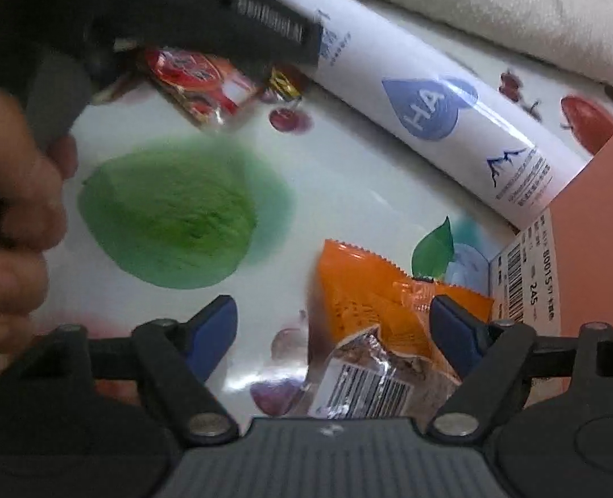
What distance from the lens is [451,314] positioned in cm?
11.8

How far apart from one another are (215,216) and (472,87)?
6.11 inches

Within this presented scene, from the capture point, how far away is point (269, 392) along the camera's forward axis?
0.172 metres

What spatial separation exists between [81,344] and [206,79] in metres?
0.192

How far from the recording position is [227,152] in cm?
22.3

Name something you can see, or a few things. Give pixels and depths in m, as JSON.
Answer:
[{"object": "white bottle", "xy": [430, 101], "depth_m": 0.211}, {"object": "orange snack packet", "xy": [373, 306], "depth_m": 0.174}, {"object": "red packet", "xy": [197, 84], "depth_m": 0.226}, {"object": "pink box", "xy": [606, 237], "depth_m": 0.129}]

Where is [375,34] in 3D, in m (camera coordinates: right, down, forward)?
(0.039, -0.122, 0.217)

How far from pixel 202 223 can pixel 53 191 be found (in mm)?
95

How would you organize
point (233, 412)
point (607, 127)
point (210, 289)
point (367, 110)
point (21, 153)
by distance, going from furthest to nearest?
point (607, 127)
point (367, 110)
point (210, 289)
point (233, 412)
point (21, 153)

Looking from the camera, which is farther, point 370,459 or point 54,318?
point 54,318

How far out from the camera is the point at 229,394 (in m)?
0.168

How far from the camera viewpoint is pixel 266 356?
0.587 feet

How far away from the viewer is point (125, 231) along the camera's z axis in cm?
19.1

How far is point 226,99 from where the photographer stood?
226mm

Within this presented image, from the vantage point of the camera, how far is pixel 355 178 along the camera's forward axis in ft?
0.766

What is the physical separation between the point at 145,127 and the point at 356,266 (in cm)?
14.0

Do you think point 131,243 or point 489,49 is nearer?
point 131,243

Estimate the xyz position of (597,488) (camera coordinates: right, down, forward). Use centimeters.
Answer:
(3.7, 3.3, 3.9)
